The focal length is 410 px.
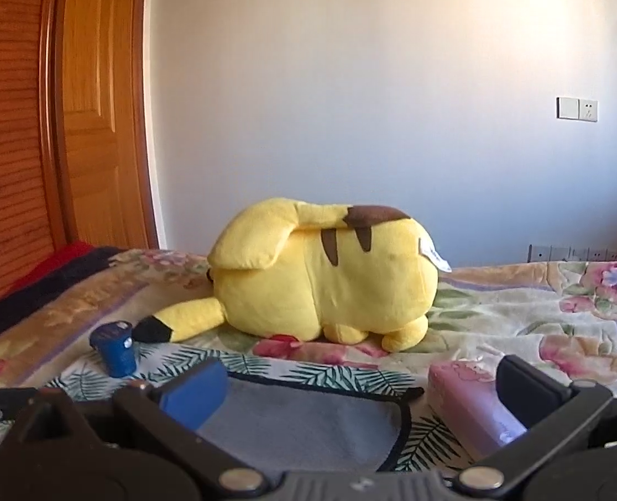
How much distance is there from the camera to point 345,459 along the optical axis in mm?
355

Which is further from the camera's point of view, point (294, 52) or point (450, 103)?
point (294, 52)

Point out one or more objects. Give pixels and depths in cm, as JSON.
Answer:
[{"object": "wooden door", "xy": [97, 95], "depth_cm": 152.4}]

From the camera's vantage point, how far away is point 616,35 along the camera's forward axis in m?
1.056

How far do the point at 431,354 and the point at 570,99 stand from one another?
48.42 inches

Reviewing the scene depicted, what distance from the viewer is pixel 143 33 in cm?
169.0

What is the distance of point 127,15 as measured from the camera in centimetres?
158.9

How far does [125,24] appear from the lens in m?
1.595

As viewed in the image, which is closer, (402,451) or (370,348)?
(402,451)

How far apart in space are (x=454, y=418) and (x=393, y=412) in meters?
0.069

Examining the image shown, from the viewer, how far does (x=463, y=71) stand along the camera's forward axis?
4.372ft

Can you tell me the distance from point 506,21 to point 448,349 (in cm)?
129.5

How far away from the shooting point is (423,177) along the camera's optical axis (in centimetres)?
149.8

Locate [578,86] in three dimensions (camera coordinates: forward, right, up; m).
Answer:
(1.183, 0.968, 0.626)

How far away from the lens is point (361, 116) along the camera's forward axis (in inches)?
59.68

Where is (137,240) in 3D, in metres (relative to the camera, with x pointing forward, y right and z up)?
(1.860, -0.827, 0.052)

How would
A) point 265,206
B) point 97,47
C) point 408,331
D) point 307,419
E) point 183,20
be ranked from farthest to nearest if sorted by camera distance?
point 183,20
point 97,47
point 265,206
point 408,331
point 307,419

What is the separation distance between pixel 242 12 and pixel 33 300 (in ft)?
4.644
